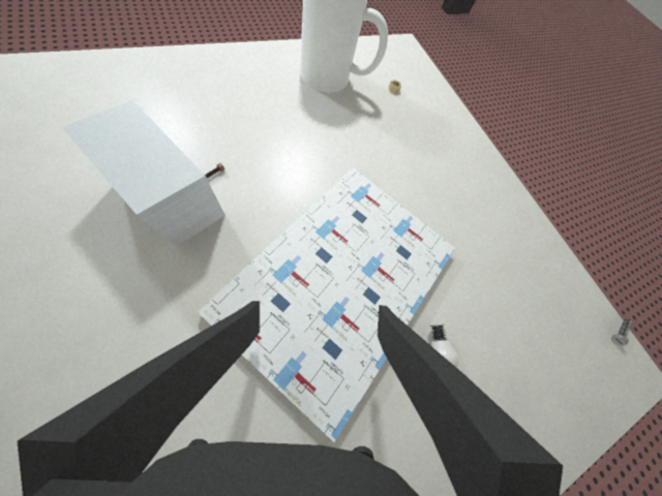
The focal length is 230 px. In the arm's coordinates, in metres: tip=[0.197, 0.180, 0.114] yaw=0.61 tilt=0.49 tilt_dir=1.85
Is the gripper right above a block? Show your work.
Block: pixel (148, 171)
Where the gripper would land: (313, 321)
Offset right in the image ~ -0.131 m
Offset up in the image ~ 0.095 m
Image right, in the arm's axes = (cos(yaw), sin(yaw)) = (cos(0.61), sin(0.61)) = (0.820, 0.573)
Image up, in the arm's axes = (-sin(yaw), cos(yaw)) = (-0.573, 0.820)
Move = offset right * image right + offset up * image up = -0.131 * (0.820, 0.573) + 0.095 * (-0.573, 0.820) = (-0.162, 0.003) m
Target = tip + move = (0.197, 0.180) + (-0.162, 0.003) = (0.035, 0.183) m
Distance to move = sqrt((-0.162)**2 + 0.003**2) = 0.162 m
Lined up (within 0.02 m)? 0.162 >= 0.02, so no
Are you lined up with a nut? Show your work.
Nut: pixel (394, 86)
Where the gripper would land: (313, 321)
Offset right in the image ~ 0.096 m
Offset up in the image ~ 0.329 m
Image right, in the arm's axes = (cos(yaw), sin(yaw)) = (cos(0.61), sin(0.61)) = (0.820, 0.573)
Image up, in the arm's axes = (-sin(yaw), cos(yaw)) = (-0.573, 0.820)
Move = offset right * image right + offset up * image up = 0.096 * (0.820, 0.573) + 0.329 * (-0.573, 0.820) = (-0.110, 0.325) m
Target = tip + move = (0.197, 0.180) + (-0.110, 0.325) = (0.087, 0.505) m
Distance to move = sqrt((-0.110)**2 + 0.325**2) = 0.343 m
Lined up (within 0.02 m)? 0.343 >= 0.02, so no
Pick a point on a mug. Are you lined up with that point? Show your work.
Mug: pixel (336, 41)
Where the gripper would land: (313, 321)
Offset right in the image ~ 0.001 m
Offset up in the image ~ 0.302 m
Image right, in the arm's axes = (cos(yaw), sin(yaw)) = (cos(0.61), sin(0.61)) = (0.820, 0.573)
Image up, in the arm's axes = (-sin(yaw), cos(yaw)) = (-0.573, 0.820)
Move = offset right * image right + offset up * image up = 0.001 * (0.820, 0.573) + 0.302 * (-0.573, 0.820) = (-0.172, 0.248) m
Target = tip + move = (0.197, 0.180) + (-0.172, 0.248) = (0.025, 0.428) m
Distance to move = sqrt((-0.172)**2 + 0.248**2) = 0.302 m
Lined up (within 0.02 m)? 0.302 >= 0.02, so no
